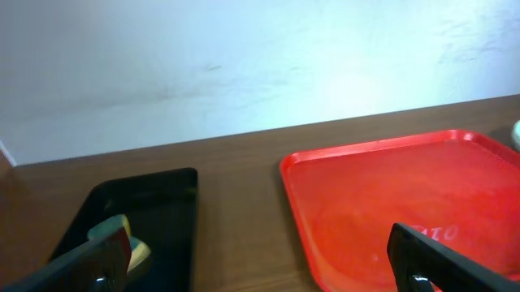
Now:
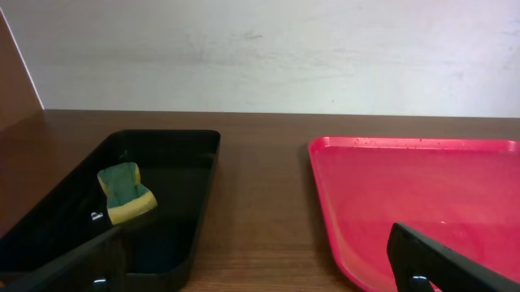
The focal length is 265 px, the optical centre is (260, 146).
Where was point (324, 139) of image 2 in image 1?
[294, 155]
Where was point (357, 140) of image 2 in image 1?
[323, 152]
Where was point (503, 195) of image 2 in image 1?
[449, 184]
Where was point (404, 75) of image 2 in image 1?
[357, 80]
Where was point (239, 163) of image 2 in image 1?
[219, 193]
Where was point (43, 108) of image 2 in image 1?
[14, 165]
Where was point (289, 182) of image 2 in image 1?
[267, 205]
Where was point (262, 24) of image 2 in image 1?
[219, 56]
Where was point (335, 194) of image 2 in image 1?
[308, 210]
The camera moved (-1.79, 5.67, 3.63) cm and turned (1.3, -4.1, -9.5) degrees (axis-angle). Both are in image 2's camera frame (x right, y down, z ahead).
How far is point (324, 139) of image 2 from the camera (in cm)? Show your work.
In image 1: (294, 155)
Lens distortion: small
Corrected for the turn = (294, 155) rotated by (-1.3, 4.1, 9.5) degrees = (311, 168)
Parallax in y = 168 - 139 = 29 px
Pixels from centre = 168 - 146 = 22 px
Depth = (focal length * move down - pixels from centre * move ahead) / parallax = (265 * 5.67 - 22 * 3.63) / 29 = (1502.55 - 79.86) / 29 = 1422.69 / 29 = 49.1 cm
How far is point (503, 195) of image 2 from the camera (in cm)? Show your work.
In image 1: (449, 184)
Lens distortion: small
Corrected for the turn = (449, 184) rotated by (-1.3, 4.1, 9.5) degrees = (470, 227)
Parallax in x = 470 - 503 = -33 px
Pixels from centre = 470 - 260 = 210 px
Depth = (focal length * move right - pixels from centre * move ahead) / parallax = (265 * (-1.79) - 210 * 3.63) / (-33) = (-474.35 - 762.3) / (-33) = -1236.65 / (-33) = 37.5 cm
